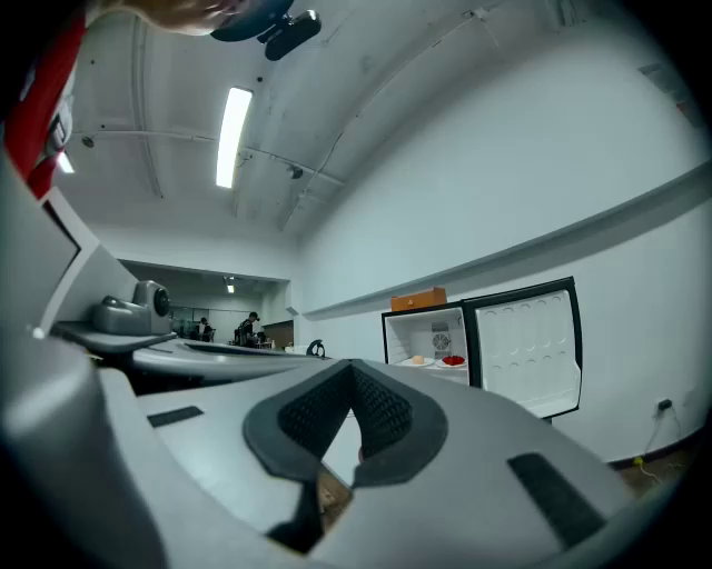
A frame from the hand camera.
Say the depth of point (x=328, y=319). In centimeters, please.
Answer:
Roughly 245.8 centimeters from the viewpoint.
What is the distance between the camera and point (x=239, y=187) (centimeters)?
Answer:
Looks like 208.4 centimeters.
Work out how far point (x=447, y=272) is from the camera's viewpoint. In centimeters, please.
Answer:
Somewhere near 106.9 centimeters.
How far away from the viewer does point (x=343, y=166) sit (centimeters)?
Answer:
Roughly 197.9 centimeters from the viewpoint.
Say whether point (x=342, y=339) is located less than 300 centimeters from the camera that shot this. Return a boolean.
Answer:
true
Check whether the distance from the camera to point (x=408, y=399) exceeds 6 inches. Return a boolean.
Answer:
false
